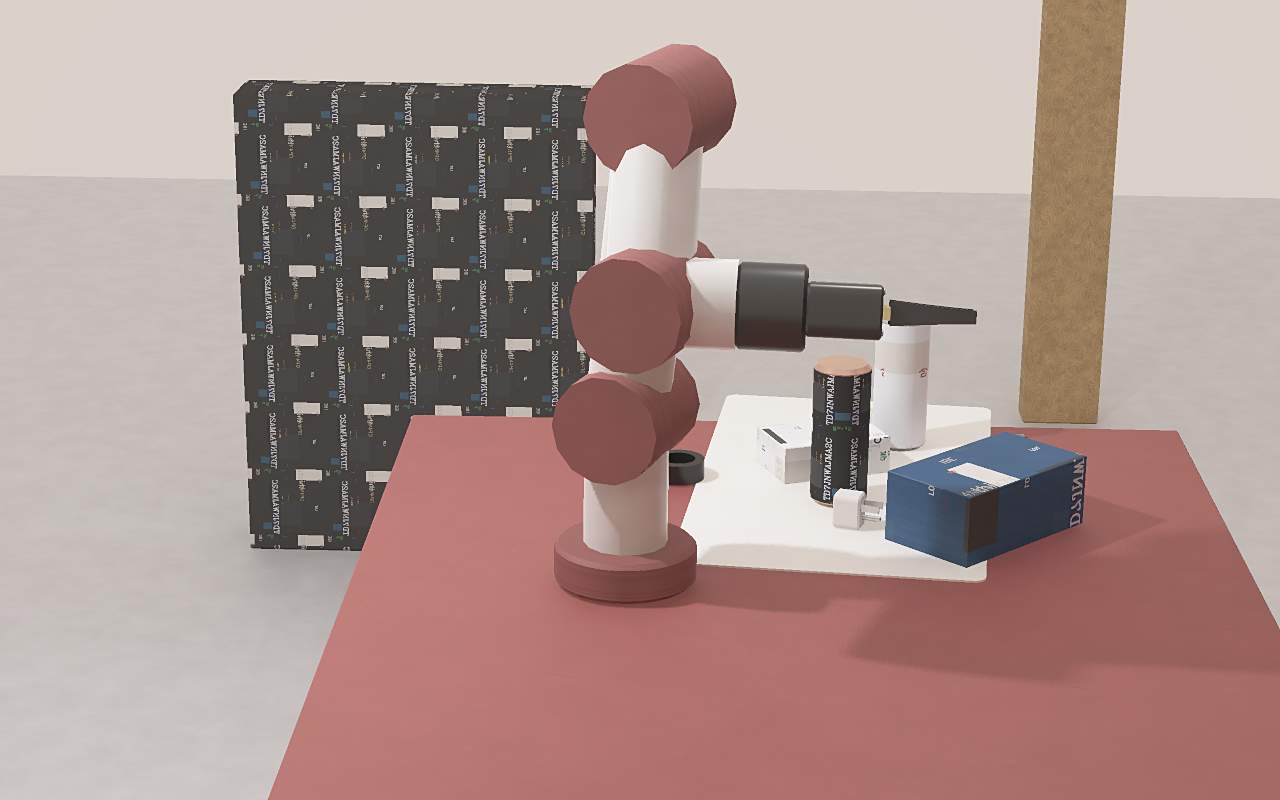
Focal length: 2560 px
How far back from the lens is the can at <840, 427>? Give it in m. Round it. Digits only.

2.3

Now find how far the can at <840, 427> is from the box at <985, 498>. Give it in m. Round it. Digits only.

0.2

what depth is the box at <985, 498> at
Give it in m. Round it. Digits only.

2.2

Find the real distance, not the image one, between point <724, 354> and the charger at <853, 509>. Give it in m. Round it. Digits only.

3.2

